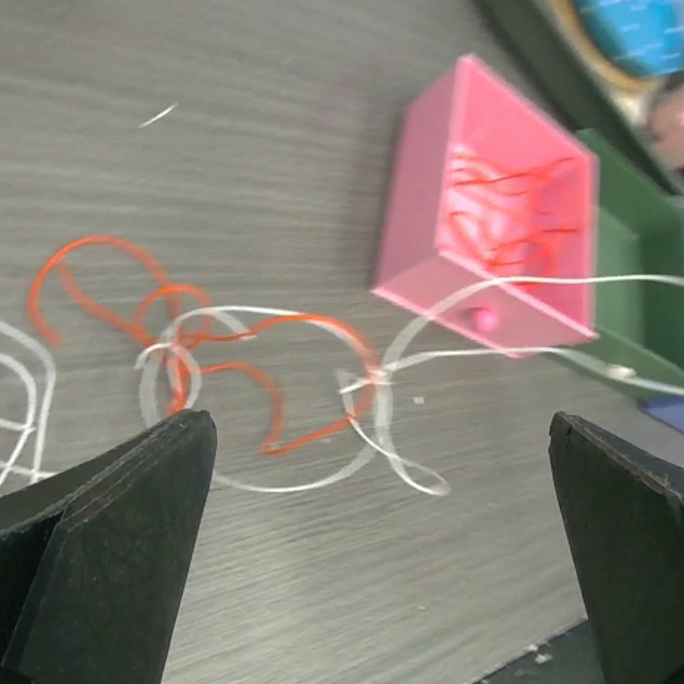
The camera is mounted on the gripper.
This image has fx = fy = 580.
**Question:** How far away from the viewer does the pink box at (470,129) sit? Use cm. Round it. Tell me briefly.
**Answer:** Depth: 46 centimetres.

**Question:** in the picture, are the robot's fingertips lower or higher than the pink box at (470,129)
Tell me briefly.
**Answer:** The robot's fingertips are lower in the picture.

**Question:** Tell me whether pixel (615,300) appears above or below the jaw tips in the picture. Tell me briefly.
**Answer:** Pixel (615,300) appears above the jaw tips in the picture.

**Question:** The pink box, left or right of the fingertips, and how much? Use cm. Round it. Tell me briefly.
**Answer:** 7 centimetres right, roughly.

